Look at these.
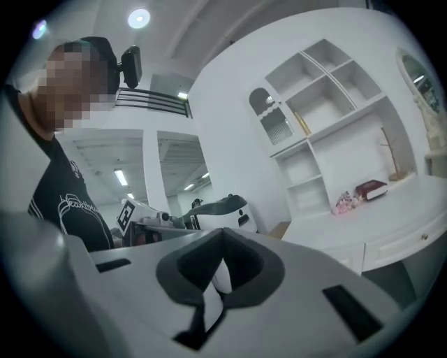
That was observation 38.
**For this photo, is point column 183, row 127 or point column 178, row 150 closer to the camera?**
point column 183, row 127

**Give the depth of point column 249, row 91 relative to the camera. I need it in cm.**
81.9

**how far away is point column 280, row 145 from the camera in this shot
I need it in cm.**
69.6

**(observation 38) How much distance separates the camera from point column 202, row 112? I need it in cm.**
171.1

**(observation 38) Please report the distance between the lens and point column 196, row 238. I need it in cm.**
8.4

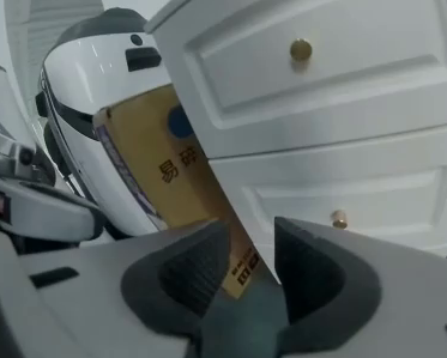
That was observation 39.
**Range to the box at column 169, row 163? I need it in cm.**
37.1

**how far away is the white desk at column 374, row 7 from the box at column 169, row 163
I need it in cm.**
39.4

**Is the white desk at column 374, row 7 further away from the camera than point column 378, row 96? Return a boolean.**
false

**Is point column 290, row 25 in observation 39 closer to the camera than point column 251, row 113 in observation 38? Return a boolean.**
true

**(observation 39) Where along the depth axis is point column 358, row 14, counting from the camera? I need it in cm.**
8.4

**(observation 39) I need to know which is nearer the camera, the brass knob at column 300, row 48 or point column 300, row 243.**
point column 300, row 243

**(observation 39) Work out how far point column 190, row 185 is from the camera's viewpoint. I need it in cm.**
41.0

